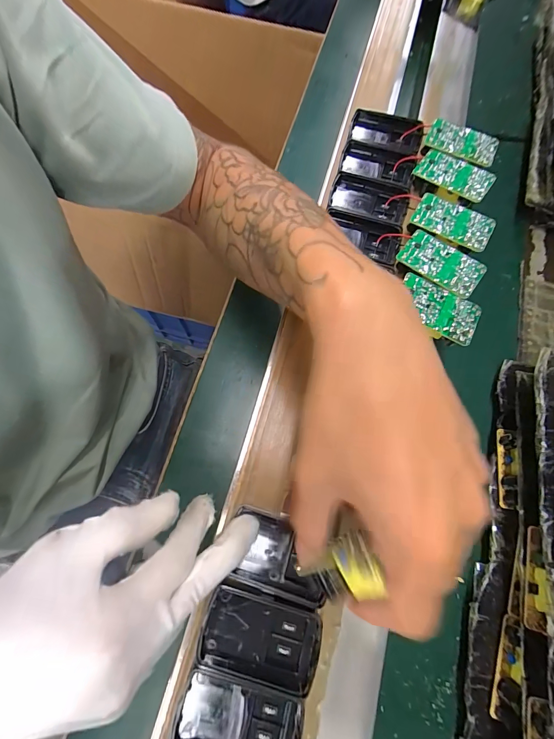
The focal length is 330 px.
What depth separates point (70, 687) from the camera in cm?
13.9

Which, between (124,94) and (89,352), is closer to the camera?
(124,94)

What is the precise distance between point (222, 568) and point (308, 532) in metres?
0.063

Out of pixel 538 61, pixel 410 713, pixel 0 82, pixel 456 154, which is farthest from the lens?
pixel 538 61

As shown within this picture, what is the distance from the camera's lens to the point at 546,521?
212 mm

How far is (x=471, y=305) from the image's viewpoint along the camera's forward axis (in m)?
0.256

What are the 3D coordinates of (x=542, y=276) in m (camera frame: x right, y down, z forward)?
(0.276, -0.096, 0.345)

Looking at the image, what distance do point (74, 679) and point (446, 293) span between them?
0.312 meters

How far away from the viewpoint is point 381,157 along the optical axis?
0.323 metres

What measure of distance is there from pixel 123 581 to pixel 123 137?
24.0 centimetres

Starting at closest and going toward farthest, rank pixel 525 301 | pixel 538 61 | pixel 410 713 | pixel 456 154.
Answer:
pixel 410 713
pixel 456 154
pixel 525 301
pixel 538 61

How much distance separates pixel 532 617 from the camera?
218 mm

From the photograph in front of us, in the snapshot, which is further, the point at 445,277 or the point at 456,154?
the point at 456,154

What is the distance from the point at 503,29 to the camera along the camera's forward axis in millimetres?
479

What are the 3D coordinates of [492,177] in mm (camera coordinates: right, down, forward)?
(188, -168, 290)

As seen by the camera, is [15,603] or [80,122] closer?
[15,603]

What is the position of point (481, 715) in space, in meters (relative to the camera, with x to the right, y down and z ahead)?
(0.139, 0.235, 0.226)

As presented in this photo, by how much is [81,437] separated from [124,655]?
225 millimetres

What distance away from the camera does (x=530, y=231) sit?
36.8cm

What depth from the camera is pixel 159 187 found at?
0.698 feet

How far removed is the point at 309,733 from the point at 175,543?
136mm

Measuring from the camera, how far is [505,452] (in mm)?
275
